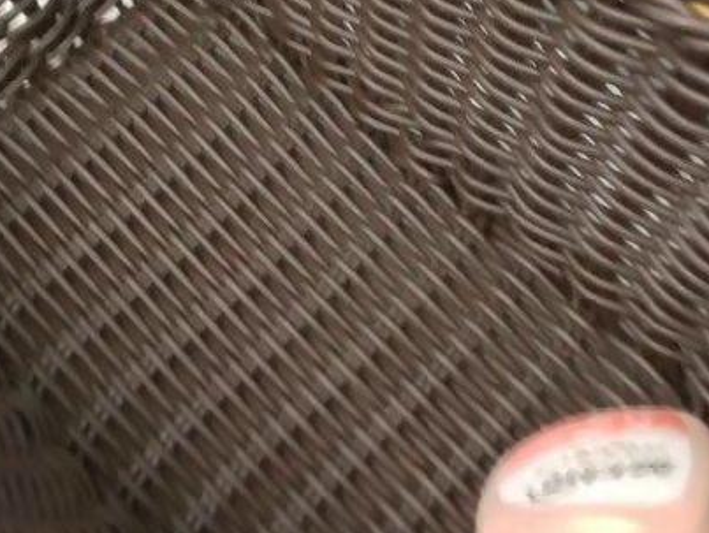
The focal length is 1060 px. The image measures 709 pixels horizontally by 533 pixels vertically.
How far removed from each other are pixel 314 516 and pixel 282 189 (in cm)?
9.3

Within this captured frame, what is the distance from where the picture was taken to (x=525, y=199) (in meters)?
0.271

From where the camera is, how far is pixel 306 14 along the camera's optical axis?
11.98 inches

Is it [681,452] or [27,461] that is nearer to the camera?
[681,452]

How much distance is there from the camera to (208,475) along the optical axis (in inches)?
10.71

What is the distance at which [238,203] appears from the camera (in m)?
0.302

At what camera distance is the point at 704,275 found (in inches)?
9.38

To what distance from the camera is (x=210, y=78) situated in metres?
0.319

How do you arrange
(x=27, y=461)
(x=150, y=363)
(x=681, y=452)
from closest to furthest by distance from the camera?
(x=681, y=452) < (x=27, y=461) < (x=150, y=363)

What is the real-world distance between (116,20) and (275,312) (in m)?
0.110

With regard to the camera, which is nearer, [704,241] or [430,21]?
[704,241]

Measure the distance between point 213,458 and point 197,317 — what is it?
40mm

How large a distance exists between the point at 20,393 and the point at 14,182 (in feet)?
0.215

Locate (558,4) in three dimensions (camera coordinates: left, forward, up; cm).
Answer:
(-4.3, 22.6, 5.6)

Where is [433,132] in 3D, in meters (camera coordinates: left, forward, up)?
(-0.021, 0.285, 0.036)

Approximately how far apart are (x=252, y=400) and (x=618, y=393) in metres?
0.095

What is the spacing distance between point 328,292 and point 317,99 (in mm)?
61

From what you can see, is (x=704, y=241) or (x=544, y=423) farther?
(x=544, y=423)

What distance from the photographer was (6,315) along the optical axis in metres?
0.297

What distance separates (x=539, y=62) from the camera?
0.241 m

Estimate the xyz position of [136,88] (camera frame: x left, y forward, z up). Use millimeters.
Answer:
(65, 320, 53)

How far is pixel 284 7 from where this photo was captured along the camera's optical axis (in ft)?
1.019

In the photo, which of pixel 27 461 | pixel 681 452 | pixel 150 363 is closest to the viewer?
pixel 681 452
